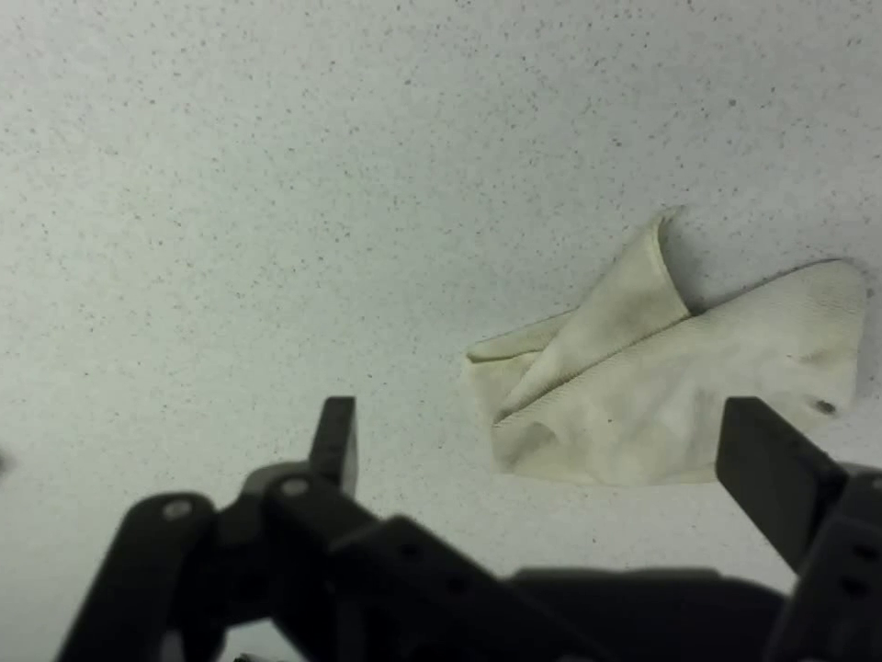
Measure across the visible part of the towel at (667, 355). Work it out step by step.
True size ≈ 21.4 cm
Opposite edges: (491, 444), (849, 265)
Size in pixels = √((849 - 491)² + (444 - 265)²) = 400 px
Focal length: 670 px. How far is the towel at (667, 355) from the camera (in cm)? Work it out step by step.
Depth = focal length · true size / size in pixels = 670 · 21.4 / 400 = 35.8 cm
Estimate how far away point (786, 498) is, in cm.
13.1
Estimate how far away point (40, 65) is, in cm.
31.6
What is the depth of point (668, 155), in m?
0.311
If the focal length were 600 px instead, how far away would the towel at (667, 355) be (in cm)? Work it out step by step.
Depth = focal length · true size / size in pixels = 600 · 21.4 / 400 = 32.1 cm
